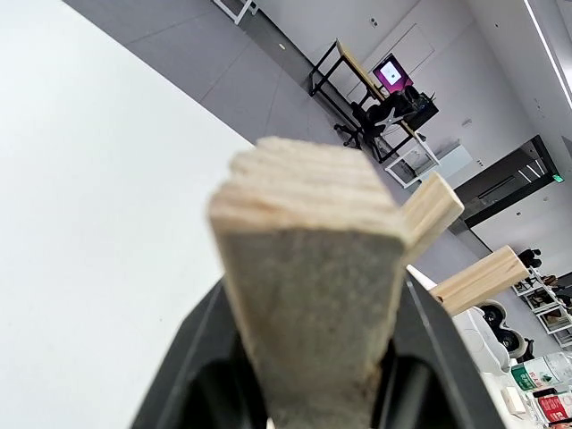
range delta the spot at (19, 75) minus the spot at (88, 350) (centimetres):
7.4
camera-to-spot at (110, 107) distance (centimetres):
33.1
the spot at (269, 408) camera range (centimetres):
6.6
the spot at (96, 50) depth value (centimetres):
36.5
